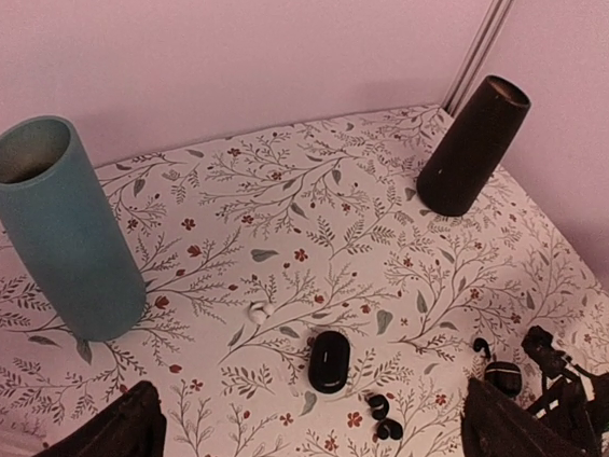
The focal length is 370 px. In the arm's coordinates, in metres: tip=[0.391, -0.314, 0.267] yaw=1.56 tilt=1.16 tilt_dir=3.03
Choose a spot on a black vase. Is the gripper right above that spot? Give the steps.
Black vase: pixel (473, 146)
Spot straight below the gripper: (246, 454)
Offset right in the picture ≈ 0.247 m
Offset up in the picture ≈ 0.343 m
Picture right, in the arm's axes = (cos(yaw), sin(yaw)) = (cos(1.56), sin(1.56)) = (0.011, 1.000)
Picture up, in the arm's axes = (-sin(yaw), cos(yaw)) = (-1.000, 0.011)
Move = offset right × picture right + offset up × picture up = 0.247 × (0.011, 1.000) + 0.343 × (-1.000, 0.011) = (-0.340, 0.251) m
Target = tip + move = (0.391, -0.314) + (-0.340, 0.251) = (0.051, -0.063) m
Distance to move = √((-0.340)² + 0.251²) = 0.423 m
Lined up (within 0.02 m)? 0.423 ≥ 0.02, so no
